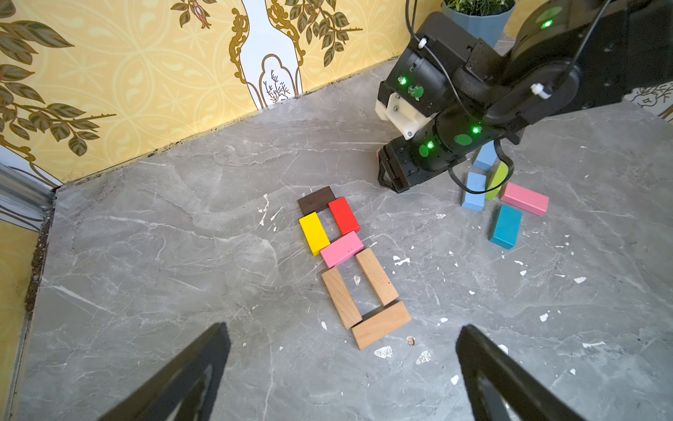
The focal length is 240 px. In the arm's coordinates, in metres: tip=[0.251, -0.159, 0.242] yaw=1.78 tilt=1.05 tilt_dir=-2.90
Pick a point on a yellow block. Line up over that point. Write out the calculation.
Yellow block: pixel (316, 237)
Spot straight below the gripper: (350, 358)
Offset right in the picture ≈ -0.046 m
Offset up in the picture ≈ 0.148 m
Picture right, in the arm's axes = (cos(yaw), sin(yaw)) = (cos(1.78), sin(1.78)) = (-0.208, 0.978)
Picture up, in the arm's axes = (-sin(yaw), cos(yaw)) = (-0.978, -0.208)
Move = offset right * picture right + offset up * picture up = -0.046 * (-0.208, 0.978) + 0.148 * (-0.978, -0.208) = (-0.135, -0.076) m
Goal = tip + move = (0.251, -0.159) + (-0.135, -0.076) = (0.116, -0.235) m
Distance to move = sqrt((-0.135)^2 + (-0.076)^2) = 0.155 m
Lined up before moving (within 0.02 m)? 0.155 >= 0.02, so no
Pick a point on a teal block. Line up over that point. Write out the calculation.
Teal block: pixel (508, 220)
Spot straight below the gripper: (350, 358)
Offset right in the picture ≈ 0.241 m
Offset up in the picture ≈ 0.162 m
Picture right, in the arm's axes = (cos(yaw), sin(yaw)) = (cos(1.78), sin(1.78)) = (-0.208, 0.978)
Picture up, in the arm's axes = (-sin(yaw), cos(yaw)) = (-0.978, -0.208)
Move = offset right * picture right + offset up * picture up = 0.241 * (-0.208, 0.978) + 0.162 * (-0.978, -0.208) = (-0.209, 0.202) m
Goal = tip + move = (0.251, -0.159) + (-0.209, 0.202) = (0.042, 0.043) m
Distance to move = sqrt((-0.209)^2 + 0.202^2) = 0.291 m
Lined up before moving (within 0.02 m)? 0.291 >= 0.02, so no
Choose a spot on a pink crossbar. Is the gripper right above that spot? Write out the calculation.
Pink crossbar: pixel (522, 198)
Spot straight below the gripper: (350, 358)
Offset right in the picture ≈ 0.275 m
Offset up in the picture ≈ 0.196 m
Picture right, in the arm's axes = (cos(yaw), sin(yaw)) = (cos(1.78), sin(1.78)) = (-0.208, 0.978)
Picture up, in the arm's axes = (-sin(yaw), cos(yaw)) = (-0.978, -0.208)
Move = offset right * picture right + offset up * picture up = 0.275 * (-0.208, 0.978) + 0.196 * (-0.978, -0.208) = (-0.249, 0.228) m
Goal = tip + move = (0.251, -0.159) + (-0.249, 0.228) = (0.002, 0.069) m
Distance to move = sqrt((-0.249)^2 + 0.228^2) = 0.338 m
Lined up (within 0.02 m)? 0.338 >= 0.02, so no
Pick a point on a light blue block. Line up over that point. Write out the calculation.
Light blue block: pixel (473, 200)
Spot straight below the gripper: (350, 358)
Offset right in the picture ≈ 0.200 m
Offset up in the picture ≈ 0.195 m
Picture right, in the arm's axes = (cos(yaw), sin(yaw)) = (cos(1.78), sin(1.78)) = (-0.208, 0.978)
Picture up, in the arm's axes = (-sin(yaw), cos(yaw)) = (-0.978, -0.208)
Move = offset right * picture right + offset up * picture up = 0.200 * (-0.208, 0.978) + 0.195 * (-0.978, -0.208) = (-0.232, 0.155) m
Goal = tip + move = (0.251, -0.159) + (-0.232, 0.155) = (0.019, -0.004) m
Distance to move = sqrt((-0.232)^2 + 0.155^2) = 0.279 m
Lined up before moving (within 0.02 m)? 0.279 >= 0.02, so no
